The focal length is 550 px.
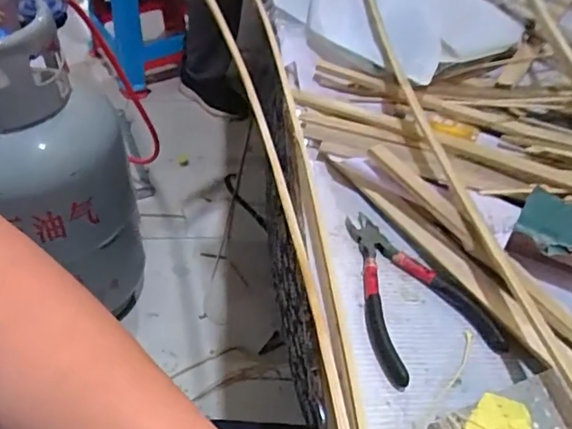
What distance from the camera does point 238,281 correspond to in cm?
132.0

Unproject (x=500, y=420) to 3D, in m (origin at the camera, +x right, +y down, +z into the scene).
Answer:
(0.127, 0.122, 0.330)

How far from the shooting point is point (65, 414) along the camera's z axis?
10.24 inches

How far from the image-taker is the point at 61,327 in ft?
0.883

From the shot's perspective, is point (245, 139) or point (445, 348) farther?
point (245, 139)

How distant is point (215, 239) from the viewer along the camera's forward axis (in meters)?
1.403

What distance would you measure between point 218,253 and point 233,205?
0.162 metres

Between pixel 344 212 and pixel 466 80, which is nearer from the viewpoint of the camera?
pixel 344 212

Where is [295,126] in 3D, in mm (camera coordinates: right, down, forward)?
(9, -88, 543)

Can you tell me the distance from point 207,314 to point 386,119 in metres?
0.848

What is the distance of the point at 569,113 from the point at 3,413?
0.556 meters

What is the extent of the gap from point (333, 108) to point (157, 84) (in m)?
1.495

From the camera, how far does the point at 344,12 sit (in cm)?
70.7

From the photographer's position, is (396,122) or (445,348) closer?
(445,348)

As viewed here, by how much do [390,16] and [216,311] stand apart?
0.817 m

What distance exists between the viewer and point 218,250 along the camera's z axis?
1379 mm

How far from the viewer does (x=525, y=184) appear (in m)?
0.474

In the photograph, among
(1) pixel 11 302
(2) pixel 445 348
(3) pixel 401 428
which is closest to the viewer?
(1) pixel 11 302

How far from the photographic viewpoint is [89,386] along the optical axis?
26.6 centimetres

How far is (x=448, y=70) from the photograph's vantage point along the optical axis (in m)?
0.601

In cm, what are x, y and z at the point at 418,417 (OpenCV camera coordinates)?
(8.5, 13.1, 35.6)

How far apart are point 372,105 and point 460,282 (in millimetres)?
234

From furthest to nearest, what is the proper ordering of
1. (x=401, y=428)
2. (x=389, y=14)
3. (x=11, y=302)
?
(x=389, y=14) → (x=401, y=428) → (x=11, y=302)
